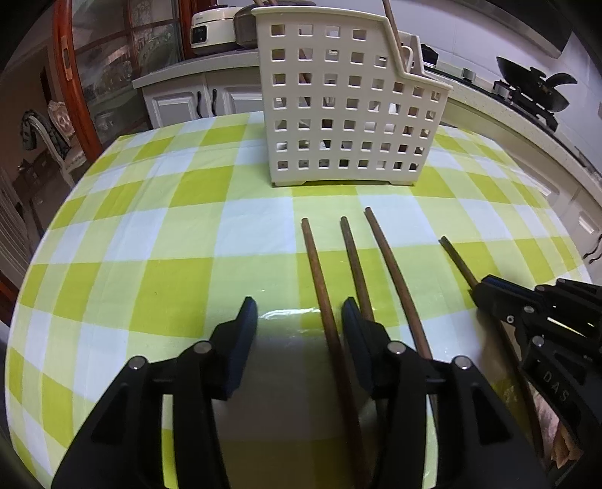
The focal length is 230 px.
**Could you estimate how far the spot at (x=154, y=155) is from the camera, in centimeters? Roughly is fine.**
Approximately 25 centimeters.

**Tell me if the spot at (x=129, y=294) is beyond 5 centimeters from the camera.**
Yes.

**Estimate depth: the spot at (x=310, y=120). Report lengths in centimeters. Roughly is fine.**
Approximately 15 centimeters.

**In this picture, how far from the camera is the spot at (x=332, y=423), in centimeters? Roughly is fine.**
Approximately 9 centimeters.

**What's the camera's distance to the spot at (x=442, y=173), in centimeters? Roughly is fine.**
Approximately 23 centimeters.

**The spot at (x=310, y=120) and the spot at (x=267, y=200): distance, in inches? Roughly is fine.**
Approximately 3 inches.

